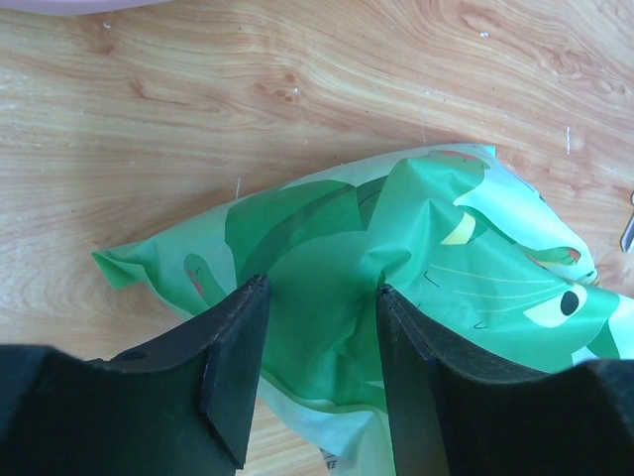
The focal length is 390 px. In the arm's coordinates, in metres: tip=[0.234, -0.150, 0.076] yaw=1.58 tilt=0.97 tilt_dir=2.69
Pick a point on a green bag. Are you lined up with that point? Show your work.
Green bag: pixel (434, 222)
Where the gripper would land, going straight down: (321, 289)
Offset right in the picture ≈ 0.037 m
Offset up in the picture ≈ 0.027 m
Picture right, in the arm's axes = (cos(yaw), sin(yaw)) = (cos(1.58), sin(1.58)) = (-0.009, 1.000)
Picture up, in the arm's axes = (-sin(yaw), cos(yaw)) = (-1.000, -0.009)
Move = offset right × picture right + offset up × picture up = 0.037 × (-0.009, 1.000) + 0.027 × (-1.000, -0.009) = (-0.027, 0.037) m
New position = tip + move = (0.234, -0.150) + (-0.027, 0.037) = (0.207, -0.113) m
Length of the move = √((-0.027)² + 0.037²) = 0.046 m
Lined up (within 0.02 m)? 0.046 ≥ 0.02, so no
